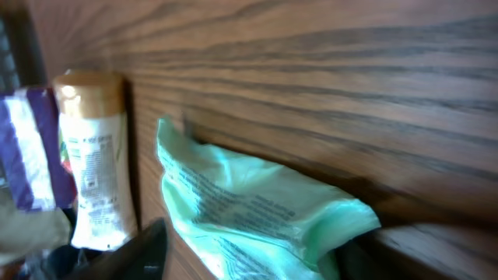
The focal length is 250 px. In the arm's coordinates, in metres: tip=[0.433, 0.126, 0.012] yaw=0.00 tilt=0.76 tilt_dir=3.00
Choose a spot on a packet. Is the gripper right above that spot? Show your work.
Packet: pixel (257, 210)
Spot straight below the gripper: (246, 231)
Gap right in the picture ~ 0.001 m
Gap up in the picture ~ 0.007 m
Picture right, in the arm's axes = (cos(yaw), sin(yaw)) = (cos(0.00), sin(0.00)) = (1.000, 0.000)
Picture up, in the arm's axes = (-sin(yaw), cos(yaw)) = (0.000, 1.000)
Move = gap right * picture right + gap up * picture up = 0.001 * (1.000, 0.000) + 0.007 * (0.000, 1.000) = (0.001, 0.007) m
New position = tip + move = (0.433, 0.126) + (0.001, 0.007) = (0.434, 0.133) m
Length of the move = sqrt(0.001**2 + 0.007**2) = 0.007 m
Lined up (within 0.02 m)? 0.007 < 0.02, so yes
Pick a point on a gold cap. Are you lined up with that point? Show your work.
Gold cap: pixel (92, 93)
Spot straight below the gripper: (246, 231)
Gap right in the picture ~ -0.157 m
Gap up in the picture ~ 0.034 m
Picture right, in the arm's axes = (cos(yaw), sin(yaw)) = (cos(0.00), sin(0.00)) = (1.000, 0.000)
Picture up, in the arm's axes = (-sin(yaw), cos(yaw)) = (0.000, 1.000)
Move = gap right * picture right + gap up * picture up = -0.157 * (1.000, 0.000) + 0.034 * (0.000, 1.000) = (-0.157, 0.034) m
New position = tip + move = (0.433, 0.126) + (-0.157, 0.034) = (0.276, 0.160) m
Length of the move = sqrt((-0.157)**2 + 0.034**2) = 0.161 m
Lined up (within 0.02 m)? 0.161 >= 0.02, so no
